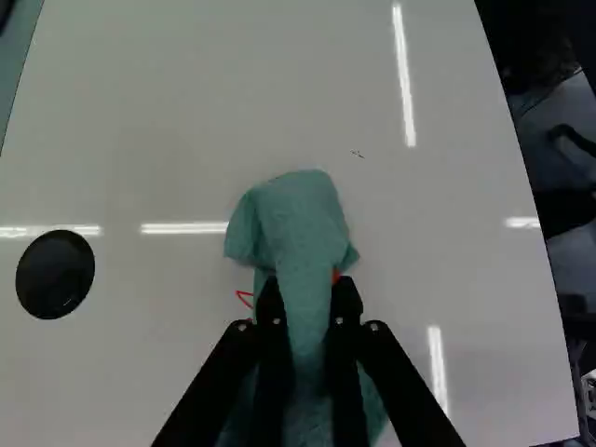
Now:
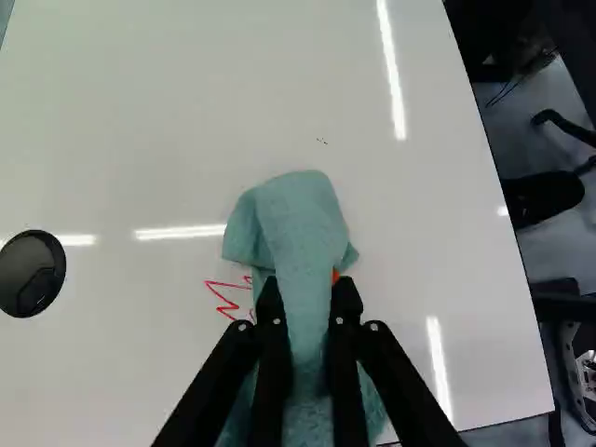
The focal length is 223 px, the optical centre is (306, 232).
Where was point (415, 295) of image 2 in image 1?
[448, 316]
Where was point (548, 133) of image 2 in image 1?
[563, 149]
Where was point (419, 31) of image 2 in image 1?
[456, 46]
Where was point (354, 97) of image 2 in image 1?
[390, 110]
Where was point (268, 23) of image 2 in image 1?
[306, 31]
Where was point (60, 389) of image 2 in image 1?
[85, 395]
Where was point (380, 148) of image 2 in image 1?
[415, 163]
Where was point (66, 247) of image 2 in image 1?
[96, 248]
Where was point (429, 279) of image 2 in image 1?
[463, 300]
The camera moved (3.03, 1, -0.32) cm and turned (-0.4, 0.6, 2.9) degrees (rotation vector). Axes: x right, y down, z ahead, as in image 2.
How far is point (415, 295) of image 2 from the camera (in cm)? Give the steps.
Same point in image 1: (448, 316)
Lens distortion: small
Corrected for the turn = (448, 316) rotated by (0.4, -0.6, -2.9) degrees = (448, 307)
Disparity in x = 448 - 415 = 33 px
Pixels from centre = 448 - 306 = 142 px
Depth = (focal length · move right - pixels from centre · move ahead) / disparity = (223 · 3.03 - 142 · (-0.32)) / 33 = (675.69 - (-45.44)) / 33 = 721.13 / 33 = 21.9 cm
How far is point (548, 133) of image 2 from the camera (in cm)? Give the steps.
Same point in image 1: (563, 149)
Lens distortion: too large to triangulate
Depth ≈ 111.2 cm
